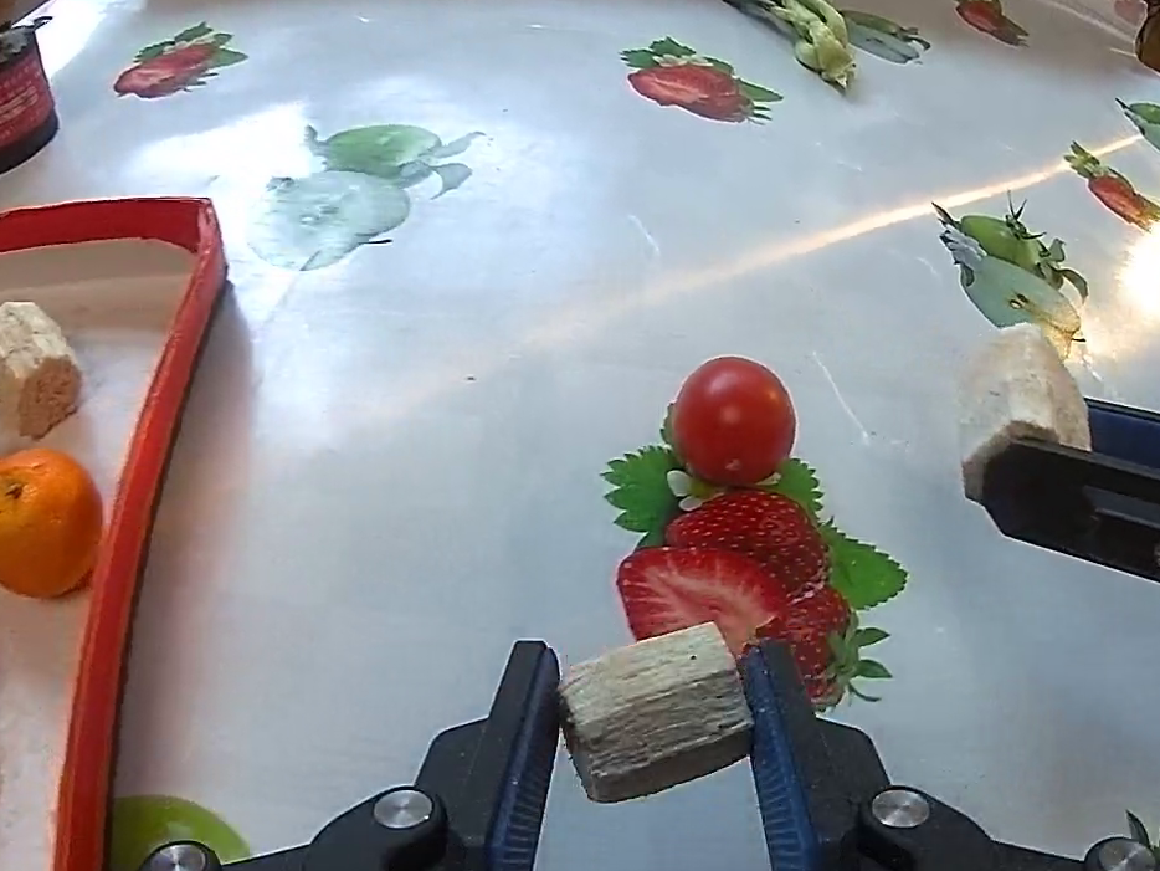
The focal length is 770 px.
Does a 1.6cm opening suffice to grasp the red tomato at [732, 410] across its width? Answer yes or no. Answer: No.
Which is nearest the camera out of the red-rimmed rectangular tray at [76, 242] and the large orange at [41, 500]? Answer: The large orange.
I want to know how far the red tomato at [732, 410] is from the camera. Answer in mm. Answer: Approx. 185mm.
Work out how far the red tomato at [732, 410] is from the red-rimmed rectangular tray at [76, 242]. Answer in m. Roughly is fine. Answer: Approx. 0.22m.
